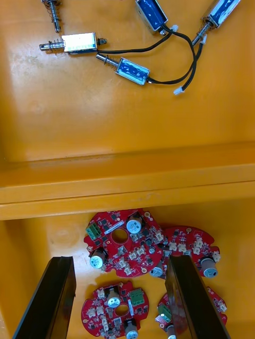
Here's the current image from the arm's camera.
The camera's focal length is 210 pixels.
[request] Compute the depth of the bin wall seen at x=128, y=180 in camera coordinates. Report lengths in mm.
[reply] 171
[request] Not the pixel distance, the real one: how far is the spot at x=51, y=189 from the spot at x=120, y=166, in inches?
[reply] 2.5
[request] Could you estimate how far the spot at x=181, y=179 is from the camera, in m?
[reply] 0.171
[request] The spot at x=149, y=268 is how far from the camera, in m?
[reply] 0.241
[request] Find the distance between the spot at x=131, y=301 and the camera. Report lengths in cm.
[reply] 27.4
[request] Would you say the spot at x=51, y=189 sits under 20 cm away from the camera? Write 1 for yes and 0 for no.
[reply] 1
